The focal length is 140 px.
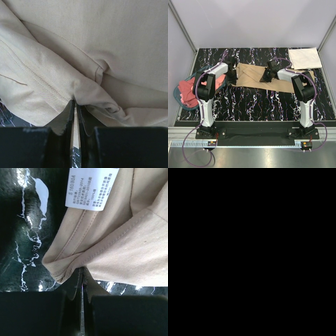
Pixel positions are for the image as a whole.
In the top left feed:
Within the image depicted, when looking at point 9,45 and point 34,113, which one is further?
point 34,113

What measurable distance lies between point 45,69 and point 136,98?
0.085 m

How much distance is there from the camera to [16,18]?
0.133 m

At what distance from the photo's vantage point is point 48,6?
116mm

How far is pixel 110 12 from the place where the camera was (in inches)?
3.75

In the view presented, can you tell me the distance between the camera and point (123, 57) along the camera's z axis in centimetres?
10.2

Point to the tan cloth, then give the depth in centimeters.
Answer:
(110, 35), 10.1 centimeters

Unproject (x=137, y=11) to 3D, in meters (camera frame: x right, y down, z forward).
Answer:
(0.034, -0.046, 0.088)

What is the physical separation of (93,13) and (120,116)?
0.083 meters

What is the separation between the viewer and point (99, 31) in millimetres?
103

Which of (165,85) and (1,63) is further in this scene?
(1,63)

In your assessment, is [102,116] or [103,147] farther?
[102,116]

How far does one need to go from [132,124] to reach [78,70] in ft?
0.212

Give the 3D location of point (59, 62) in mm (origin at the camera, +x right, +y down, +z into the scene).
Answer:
(-22, -19, 122)

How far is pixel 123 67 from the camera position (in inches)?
4.13

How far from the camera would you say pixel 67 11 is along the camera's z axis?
0.109 metres

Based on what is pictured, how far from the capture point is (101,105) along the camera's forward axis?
0.116 metres
